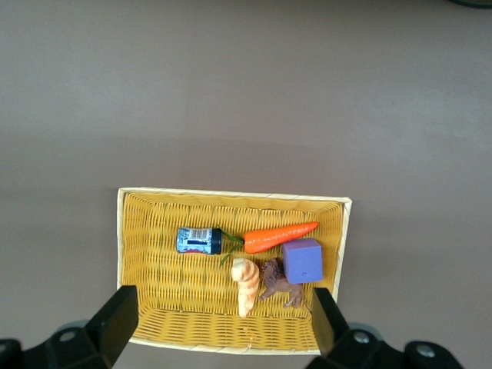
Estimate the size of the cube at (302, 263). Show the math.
Physical size ≈ 7.4 cm
Opposite edges: (300, 239), (304, 282)
Size in pixels = sqrt((304 - 300)^2 + (282 - 239)^2) = 43 px
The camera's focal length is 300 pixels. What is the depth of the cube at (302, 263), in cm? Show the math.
Depth = focal length * physical size / size in pixels = 300 * 7.4 / 43 = 51.6 cm
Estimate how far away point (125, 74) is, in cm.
52.5
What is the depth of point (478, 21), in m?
0.525
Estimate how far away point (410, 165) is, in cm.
55.3
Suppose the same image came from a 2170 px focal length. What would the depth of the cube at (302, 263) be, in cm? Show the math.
Depth = focal length * physical size / size in pixels = 2170 * 7.4 / 43 = 373.4 cm
